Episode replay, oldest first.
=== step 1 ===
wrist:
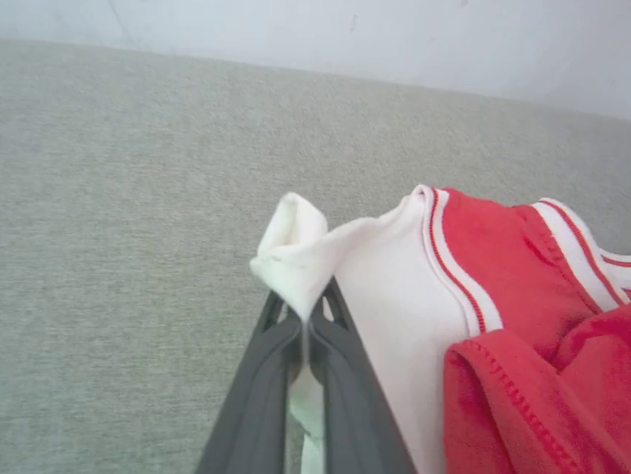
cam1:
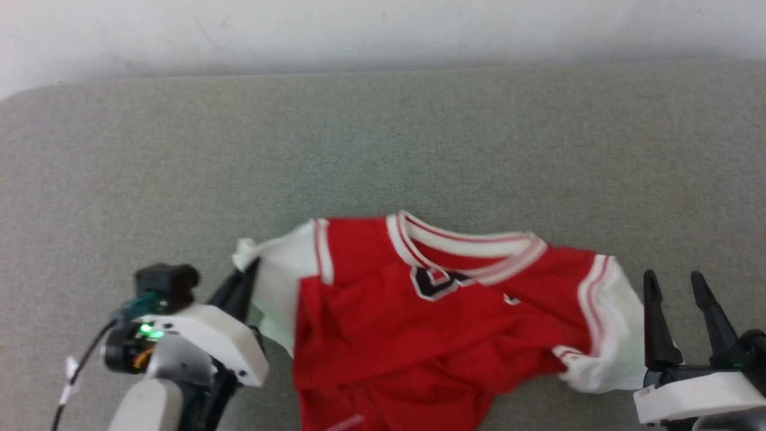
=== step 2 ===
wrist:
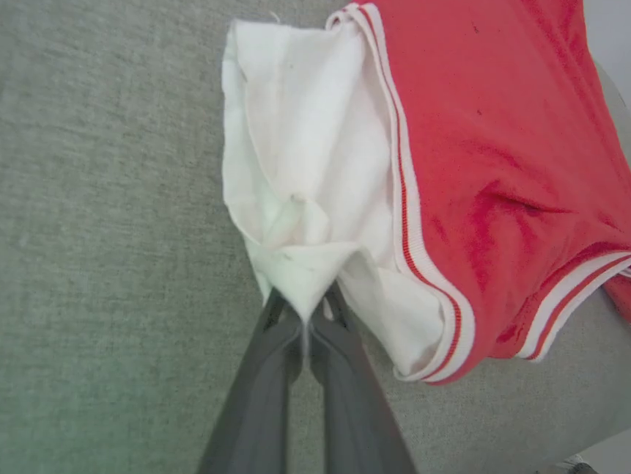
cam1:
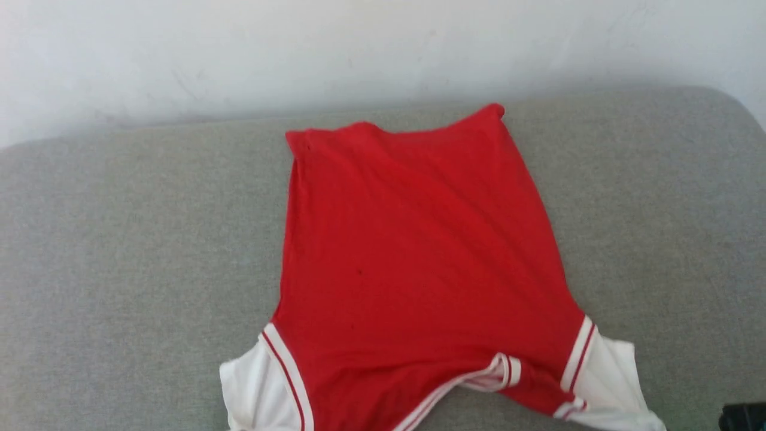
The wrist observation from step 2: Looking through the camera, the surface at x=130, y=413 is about 10.0 cm away.
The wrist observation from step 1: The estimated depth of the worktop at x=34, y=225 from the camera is 17.0 cm.
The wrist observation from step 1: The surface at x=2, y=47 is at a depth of 25.6 cm.
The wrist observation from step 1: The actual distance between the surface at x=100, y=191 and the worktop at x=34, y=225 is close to 3.3 cm.
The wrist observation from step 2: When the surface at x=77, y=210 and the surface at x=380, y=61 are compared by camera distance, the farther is the surface at x=380, y=61.
